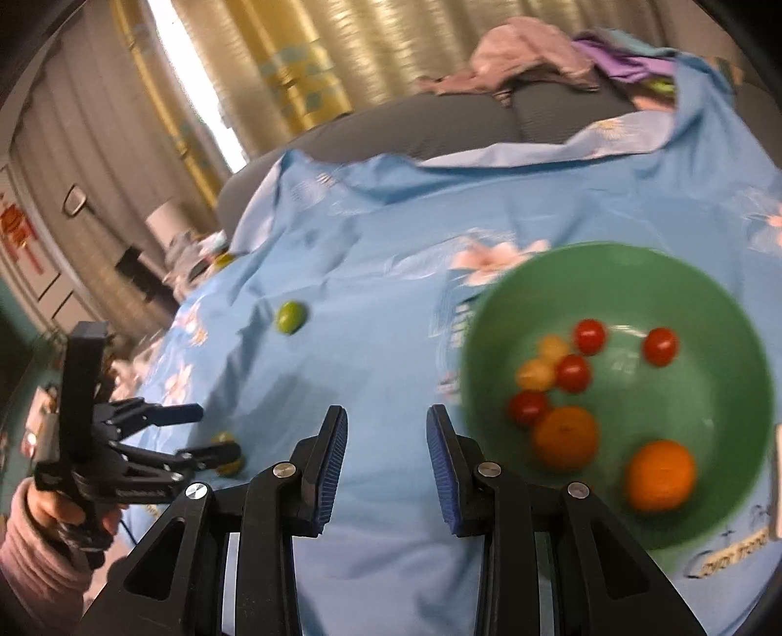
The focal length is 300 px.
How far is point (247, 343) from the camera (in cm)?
35.6
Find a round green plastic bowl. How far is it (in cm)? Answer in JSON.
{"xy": [563, 288], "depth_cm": 19.5}
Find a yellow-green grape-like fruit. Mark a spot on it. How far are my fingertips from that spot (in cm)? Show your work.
Where the fingertips would meet: pixel (391, 419), depth ~ 12.9 cm
Yellow-green grape-like fruit: pixel (292, 314), depth ~ 35.7 cm
Forward = object depth - fingertip depth = 35.7 - 12.9 = 22.8 cm
Right of the fingertips ~ -12.1 cm
Down from the fingertips ~ -6.3 cm
Distance = sqrt(forward**2 + right**2 + down**2) = sqrt(22.8**2 + (-12.1)**2 + (-6.3)**2) = 26.6 cm
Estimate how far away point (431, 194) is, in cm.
51.9
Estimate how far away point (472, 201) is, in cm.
43.7
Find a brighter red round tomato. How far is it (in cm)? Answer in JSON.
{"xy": [574, 372], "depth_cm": 17.4}
